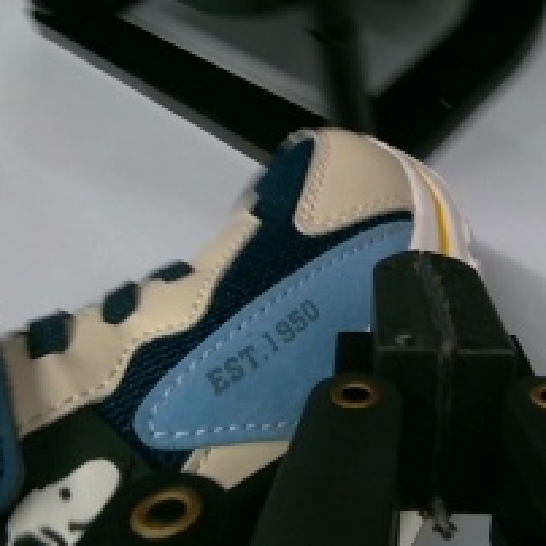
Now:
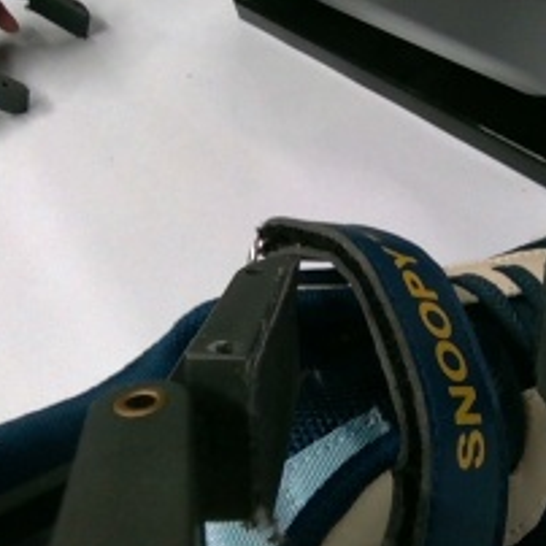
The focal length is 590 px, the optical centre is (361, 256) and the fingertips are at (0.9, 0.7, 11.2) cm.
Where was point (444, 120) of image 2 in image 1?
[240, 142]
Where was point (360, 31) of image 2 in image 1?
[162, 50]
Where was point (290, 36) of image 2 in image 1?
[89, 55]
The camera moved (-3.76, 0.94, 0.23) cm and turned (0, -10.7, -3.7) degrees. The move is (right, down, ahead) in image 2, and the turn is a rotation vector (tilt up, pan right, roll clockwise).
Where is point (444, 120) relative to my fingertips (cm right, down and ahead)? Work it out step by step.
Same point in image 1: (240, 142)
Lens distortion: small
Without the rotation = (240, 142) rotated by (0, 10.7, 3.7) degrees = (359, 140)
Shift in x = 359 - 444 = -85 px
Pixels from centre = 359 - 361 = -2 px
Depth = (focal length × move right - pixels from centre × move ahead) / shift = (590 × (-3.76) - (-2) × 0.23) / (-85) = (-2218.4 - (-0.46)) / (-85) = -2217.94 / (-85) = 26.1 cm
Right of the camera = (x - centre x) × depth / focal length = (444 - 361) × 26.1 / 590 = 3.7 cm
Down from the camera = (y - centre y) × depth / focal length = (120 - 256) × 26.1 / 590 = -6.0 cm
Offset = (right, down, depth) - fingertips = (3.7, -6.0, 26.1) - (0.9, 0.7, 11.2) = (2.8, -6.7, 14.9) cm
Between the fingers? no
